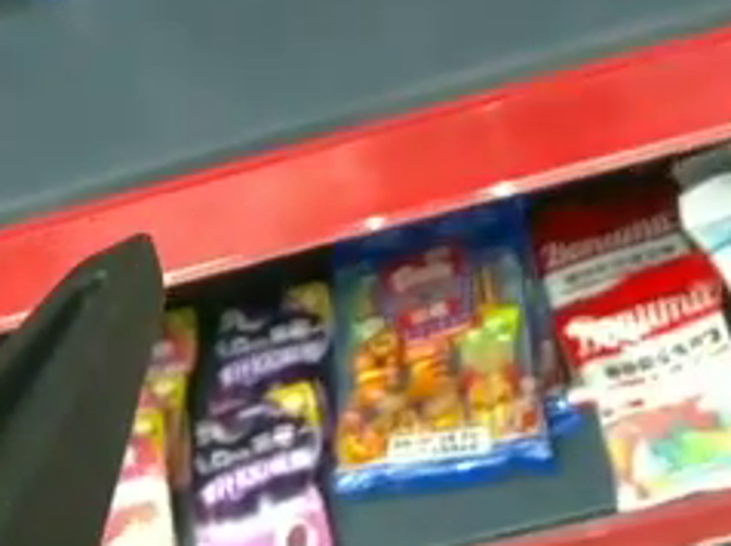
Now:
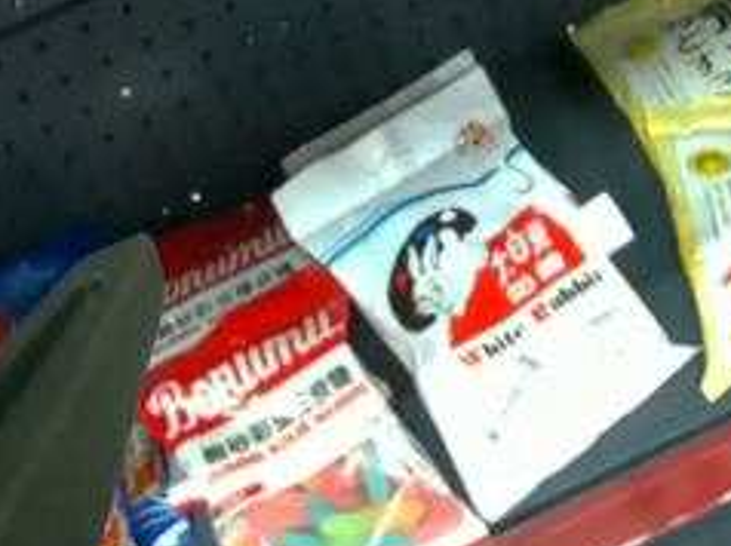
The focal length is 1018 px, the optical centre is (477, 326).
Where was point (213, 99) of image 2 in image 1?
hidden
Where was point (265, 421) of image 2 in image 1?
[651, 357]
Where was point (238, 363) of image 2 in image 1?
[637, 311]
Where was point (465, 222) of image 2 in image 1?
out of view
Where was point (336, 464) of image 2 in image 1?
[698, 397]
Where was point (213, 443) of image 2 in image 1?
[611, 364]
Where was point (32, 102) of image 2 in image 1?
hidden
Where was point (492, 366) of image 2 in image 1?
out of view
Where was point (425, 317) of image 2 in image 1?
out of view
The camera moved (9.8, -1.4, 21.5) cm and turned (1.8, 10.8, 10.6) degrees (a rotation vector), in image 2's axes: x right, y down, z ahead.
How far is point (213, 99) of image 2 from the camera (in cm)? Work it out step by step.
Same point in image 1: hidden, so can't triangulate
Depth ~ 59.4 cm
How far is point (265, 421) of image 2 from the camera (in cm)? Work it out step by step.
Same point in image 1: (651, 357)
Lens distortion: small
With the camera's turn undone = (651, 357) rotated by (-1.8, -10.8, -10.6) degrees = (464, 374)
Disparity in x = 464 - 265 = 199 px
Pixels from centre = 464 - 477 = -13 px
Depth = (focal length * move right - pixels from centre * move ahead) / disparity = (1018 * 9.8 - (-13) * 21.5) / 199 = (9976.4 - (-279.5)) / 199 = 10255.9 / 199 = 51.5 cm
